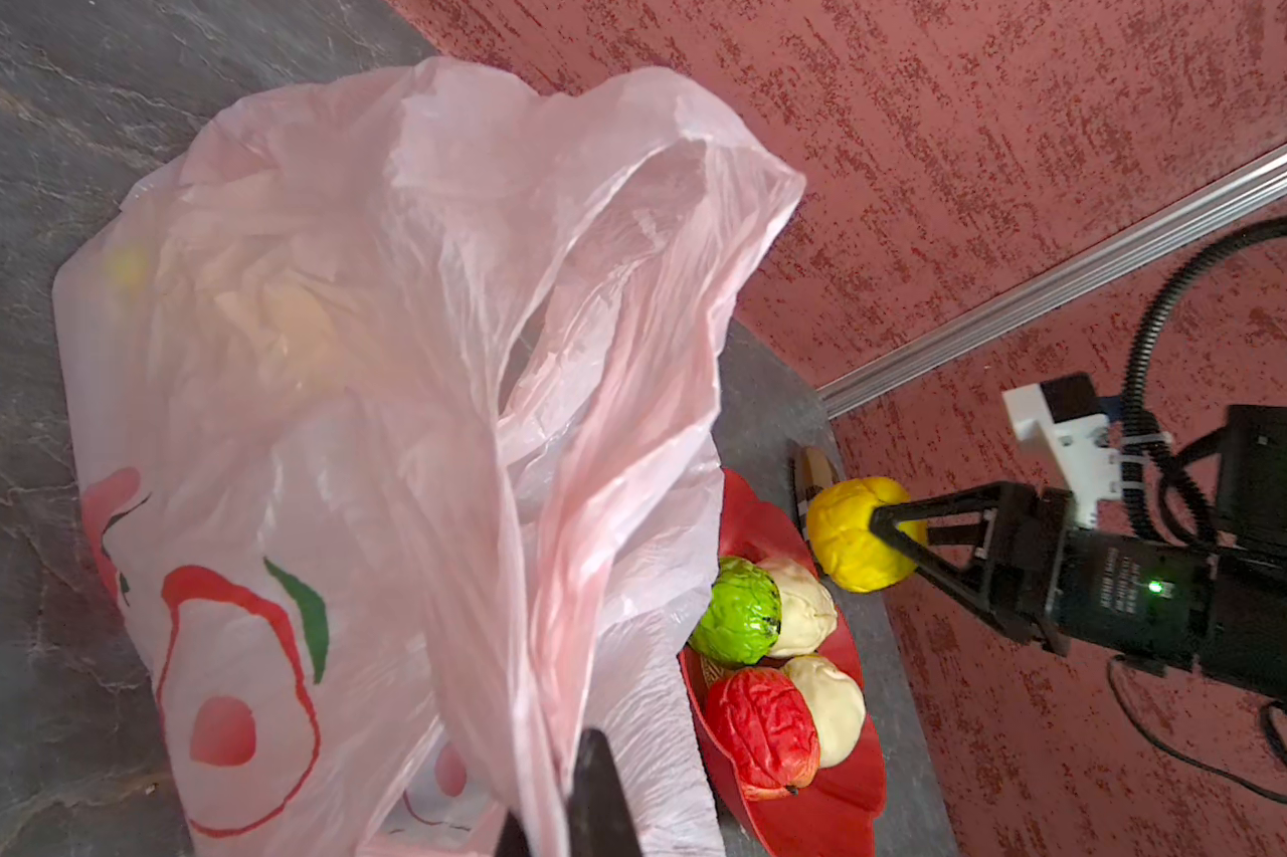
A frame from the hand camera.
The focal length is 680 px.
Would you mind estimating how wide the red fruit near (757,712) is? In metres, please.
0.059 meters
